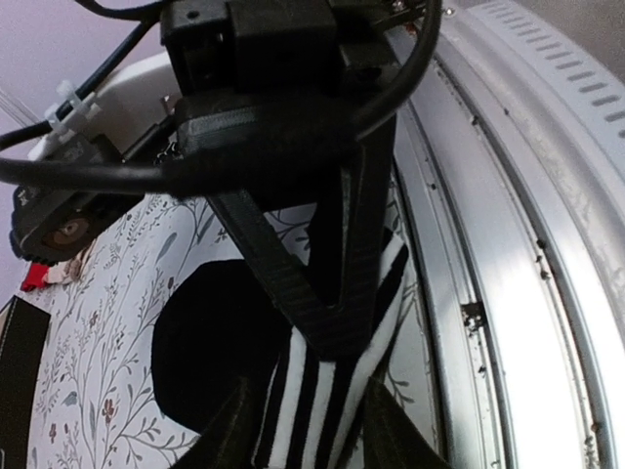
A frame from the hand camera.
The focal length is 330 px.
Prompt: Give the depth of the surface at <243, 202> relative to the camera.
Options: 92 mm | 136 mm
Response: 92 mm

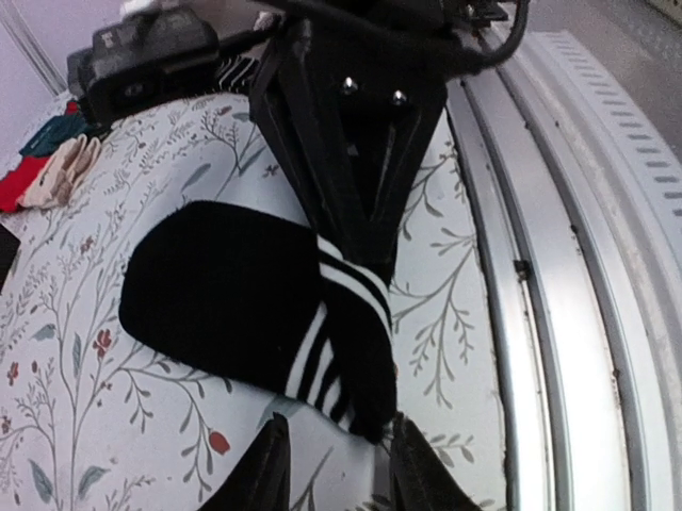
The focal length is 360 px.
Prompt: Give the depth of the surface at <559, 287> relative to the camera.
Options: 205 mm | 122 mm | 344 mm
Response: 122 mm

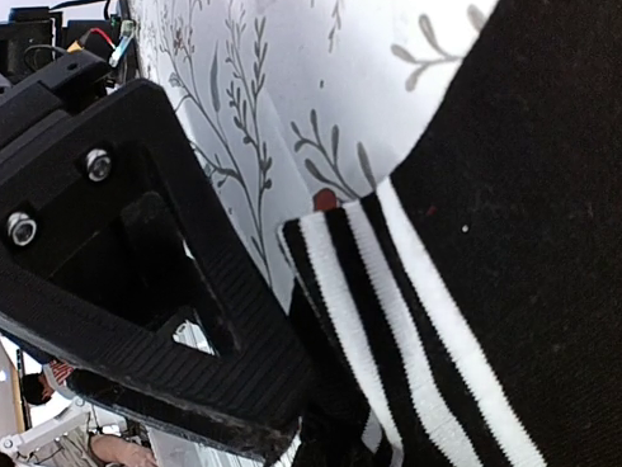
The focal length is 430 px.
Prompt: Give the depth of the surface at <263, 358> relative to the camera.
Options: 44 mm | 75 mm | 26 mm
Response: 75 mm

